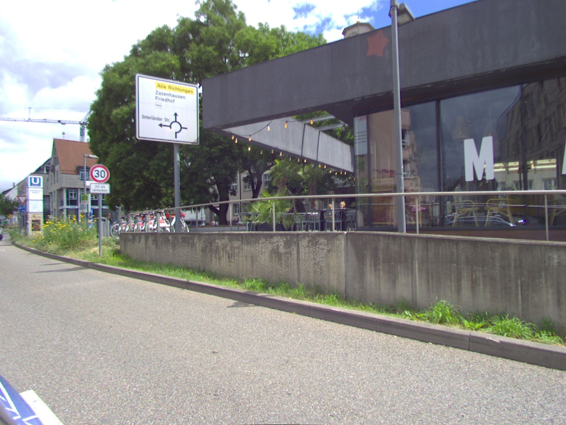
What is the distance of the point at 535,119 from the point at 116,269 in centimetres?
1186

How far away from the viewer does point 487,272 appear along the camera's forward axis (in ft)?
13.6

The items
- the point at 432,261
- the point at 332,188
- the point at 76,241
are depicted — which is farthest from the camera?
the point at 332,188

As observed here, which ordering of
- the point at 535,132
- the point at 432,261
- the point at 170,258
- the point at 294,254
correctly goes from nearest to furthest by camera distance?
1. the point at 432,261
2. the point at 294,254
3. the point at 170,258
4. the point at 535,132

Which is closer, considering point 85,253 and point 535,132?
point 535,132

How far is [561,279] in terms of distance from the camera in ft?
12.2

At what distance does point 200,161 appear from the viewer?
72.6ft

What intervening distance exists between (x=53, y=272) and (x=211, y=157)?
13.5 metres

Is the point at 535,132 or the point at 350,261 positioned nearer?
the point at 350,261

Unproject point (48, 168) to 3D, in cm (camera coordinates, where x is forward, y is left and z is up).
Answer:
(7688, 5127, 931)

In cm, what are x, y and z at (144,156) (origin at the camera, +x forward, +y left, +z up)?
(2456, 964, 379)

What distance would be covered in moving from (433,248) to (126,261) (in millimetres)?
9654

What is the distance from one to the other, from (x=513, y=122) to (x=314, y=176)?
8.92m

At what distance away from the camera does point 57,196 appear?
214 feet

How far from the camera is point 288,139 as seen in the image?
13.4m

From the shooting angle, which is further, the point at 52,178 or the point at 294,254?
the point at 52,178

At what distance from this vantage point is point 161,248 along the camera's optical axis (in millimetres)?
9961

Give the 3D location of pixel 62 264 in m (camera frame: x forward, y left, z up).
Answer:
(11.90, 7.45, -1.71)

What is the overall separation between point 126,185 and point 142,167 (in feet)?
7.27

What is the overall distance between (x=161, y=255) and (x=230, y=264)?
3.33m

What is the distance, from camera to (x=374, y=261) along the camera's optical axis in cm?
513

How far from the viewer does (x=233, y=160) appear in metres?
23.8

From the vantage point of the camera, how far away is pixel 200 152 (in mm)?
22260
